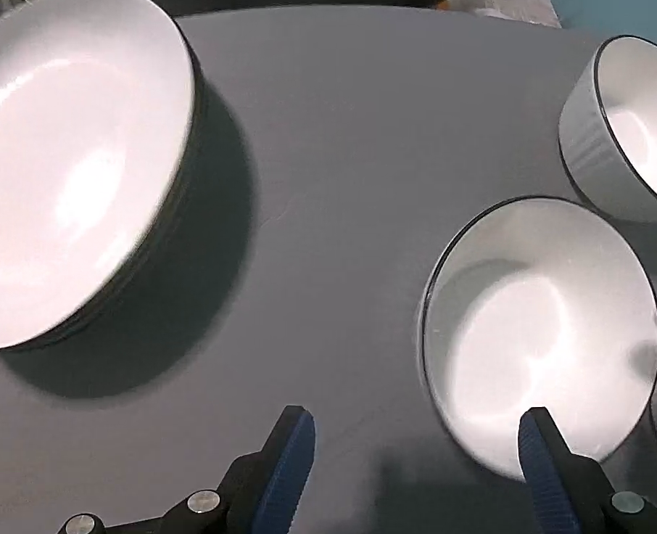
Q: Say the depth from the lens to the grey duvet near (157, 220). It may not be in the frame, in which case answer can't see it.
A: can't see it
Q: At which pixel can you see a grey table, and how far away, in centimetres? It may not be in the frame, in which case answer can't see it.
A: (344, 114), 22.1 centimetres
